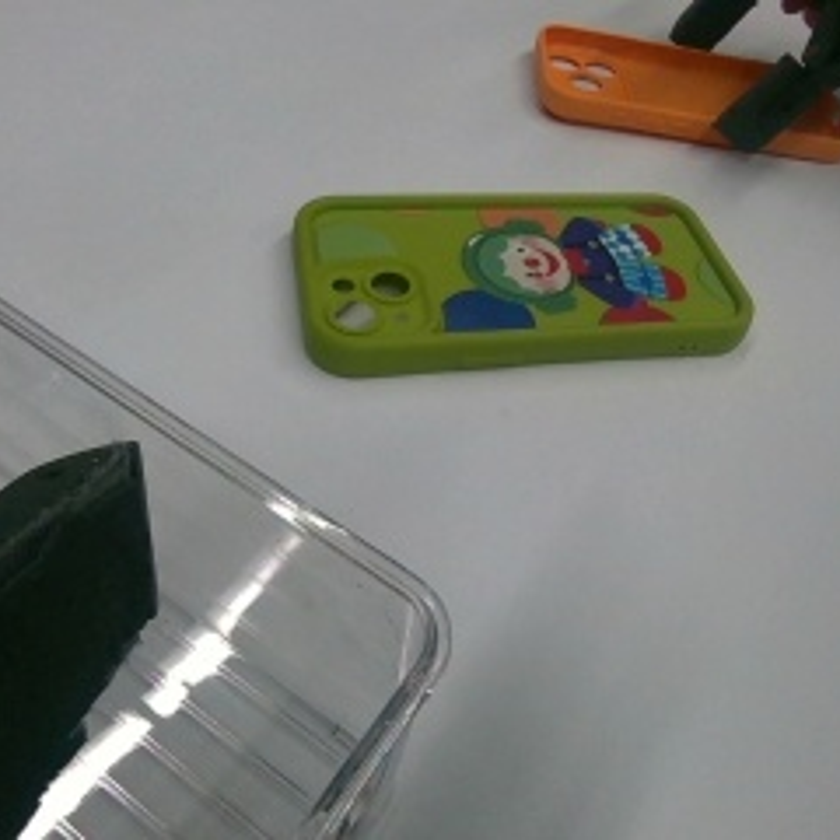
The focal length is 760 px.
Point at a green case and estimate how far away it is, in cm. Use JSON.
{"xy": [453, 281], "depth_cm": 24.8}
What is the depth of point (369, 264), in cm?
24.6
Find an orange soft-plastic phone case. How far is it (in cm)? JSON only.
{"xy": [617, 82], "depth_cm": 36.9}
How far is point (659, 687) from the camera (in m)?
0.182
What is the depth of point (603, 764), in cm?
16.8
